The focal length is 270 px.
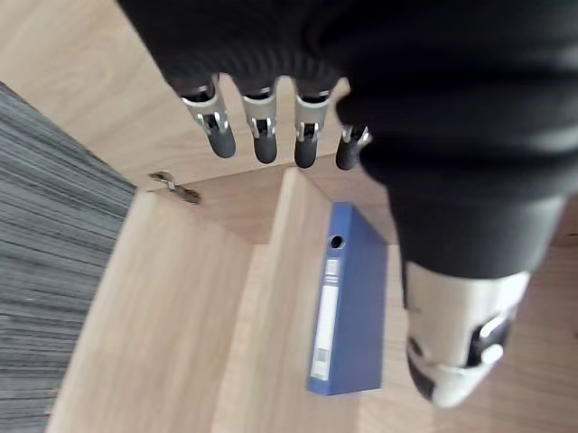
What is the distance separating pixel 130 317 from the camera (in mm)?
547

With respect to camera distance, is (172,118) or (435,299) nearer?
(435,299)

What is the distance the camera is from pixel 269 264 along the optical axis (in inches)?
13.20

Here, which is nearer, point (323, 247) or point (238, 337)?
point (323, 247)

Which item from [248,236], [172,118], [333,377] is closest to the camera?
[172,118]

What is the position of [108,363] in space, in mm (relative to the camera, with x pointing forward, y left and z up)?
(509, 351, -261)

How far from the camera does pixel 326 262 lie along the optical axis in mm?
423

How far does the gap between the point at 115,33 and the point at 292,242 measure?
29.0 cm

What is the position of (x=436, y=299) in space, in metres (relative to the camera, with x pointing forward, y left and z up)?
(0.089, -0.045, -0.025)

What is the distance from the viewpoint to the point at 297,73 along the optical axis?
7.0cm

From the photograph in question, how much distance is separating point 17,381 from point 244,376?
46.8 centimetres

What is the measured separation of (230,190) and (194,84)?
351 mm

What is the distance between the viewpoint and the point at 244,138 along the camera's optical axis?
33.0 cm

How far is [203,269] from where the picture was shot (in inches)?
26.22

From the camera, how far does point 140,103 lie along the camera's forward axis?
13.26 inches

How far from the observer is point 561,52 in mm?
41

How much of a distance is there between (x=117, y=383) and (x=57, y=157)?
449mm

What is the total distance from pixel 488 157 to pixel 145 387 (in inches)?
27.42

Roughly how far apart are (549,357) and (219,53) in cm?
57.6

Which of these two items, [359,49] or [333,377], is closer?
[359,49]

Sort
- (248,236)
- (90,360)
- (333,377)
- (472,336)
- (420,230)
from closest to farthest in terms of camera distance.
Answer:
(420,230) < (472,336) < (333,377) < (90,360) < (248,236)

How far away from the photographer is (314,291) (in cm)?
40.6

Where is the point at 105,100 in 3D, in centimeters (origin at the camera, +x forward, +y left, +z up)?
(35.5, 24.9, 15.9)
